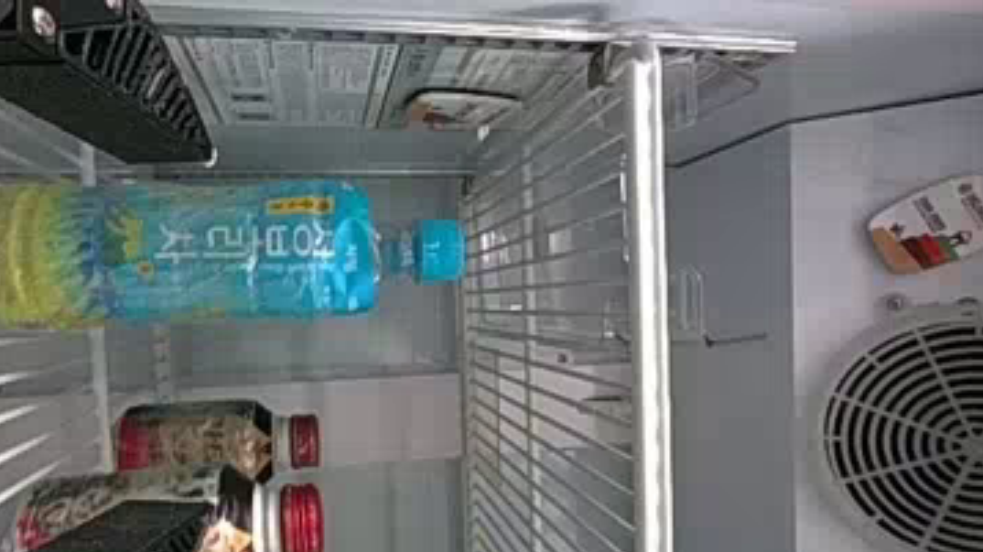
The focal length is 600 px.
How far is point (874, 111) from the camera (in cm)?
40.5
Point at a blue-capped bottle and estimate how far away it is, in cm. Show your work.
Location: (212, 254)
Endpoints: (216, 184), (219, 315)
Size in pixels = √((219 − 216)² + (315 − 184)²) = 131 px
Actual size ≈ 5.9 cm
Depth = focal length × actual size ÷ size in pixels = 600 × 5.9 ÷ 131 = 27.0 cm
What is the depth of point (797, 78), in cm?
34.5
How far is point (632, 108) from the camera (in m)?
0.250
